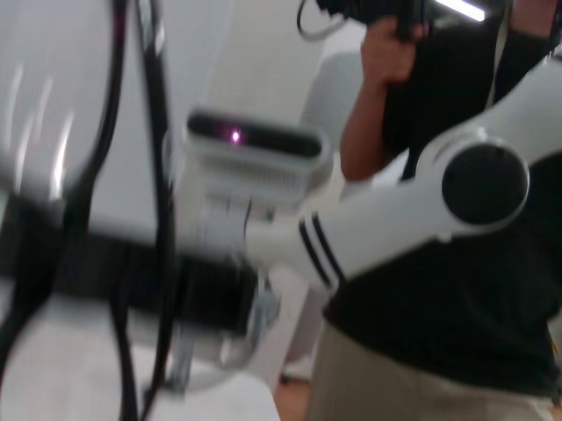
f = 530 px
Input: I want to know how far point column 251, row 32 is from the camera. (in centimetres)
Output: 140.7 cm
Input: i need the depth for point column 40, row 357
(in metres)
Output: 0.573 m
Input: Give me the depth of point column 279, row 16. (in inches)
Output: 56.0 in
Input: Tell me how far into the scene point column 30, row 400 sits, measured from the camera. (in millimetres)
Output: 493 mm
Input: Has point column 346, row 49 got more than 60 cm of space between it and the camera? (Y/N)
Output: Y
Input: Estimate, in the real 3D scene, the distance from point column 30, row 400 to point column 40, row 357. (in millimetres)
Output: 86 mm
